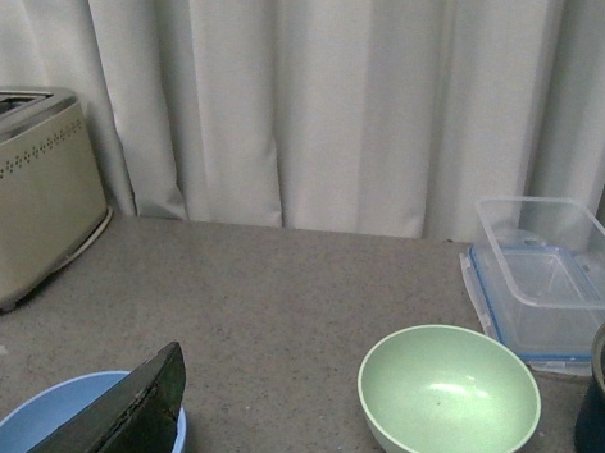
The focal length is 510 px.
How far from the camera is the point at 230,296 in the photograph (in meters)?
0.581

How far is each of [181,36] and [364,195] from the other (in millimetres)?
290

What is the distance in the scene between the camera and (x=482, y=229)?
54.4cm

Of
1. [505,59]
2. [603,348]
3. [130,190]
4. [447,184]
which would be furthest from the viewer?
[130,190]

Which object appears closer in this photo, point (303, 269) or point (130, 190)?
point (303, 269)

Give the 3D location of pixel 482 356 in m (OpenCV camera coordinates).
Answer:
(0.152, 0.110, 0.416)

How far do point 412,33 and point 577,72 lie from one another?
194 millimetres

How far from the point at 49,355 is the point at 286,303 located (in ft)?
0.781

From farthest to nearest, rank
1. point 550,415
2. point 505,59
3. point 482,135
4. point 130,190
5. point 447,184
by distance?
point 130,190 > point 447,184 > point 482,135 > point 505,59 > point 550,415

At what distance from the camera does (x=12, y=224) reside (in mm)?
547

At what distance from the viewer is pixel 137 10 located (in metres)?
0.586

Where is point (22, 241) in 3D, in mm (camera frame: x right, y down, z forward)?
(-296, 16, 562)

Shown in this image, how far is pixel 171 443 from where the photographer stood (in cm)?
9.5

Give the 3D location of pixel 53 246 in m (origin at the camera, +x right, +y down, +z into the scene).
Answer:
(-0.287, 0.023, 0.611)

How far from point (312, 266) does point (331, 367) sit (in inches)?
6.94

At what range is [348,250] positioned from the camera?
65.7cm

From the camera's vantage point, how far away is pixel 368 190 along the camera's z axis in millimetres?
647

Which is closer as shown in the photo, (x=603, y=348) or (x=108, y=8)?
(x=603, y=348)

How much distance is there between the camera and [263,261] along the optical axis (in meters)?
0.641

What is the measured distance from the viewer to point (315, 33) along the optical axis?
1.861 ft

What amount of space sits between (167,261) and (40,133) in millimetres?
200

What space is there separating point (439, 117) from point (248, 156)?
0.241 metres

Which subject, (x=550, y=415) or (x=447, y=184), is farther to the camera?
(x=447, y=184)
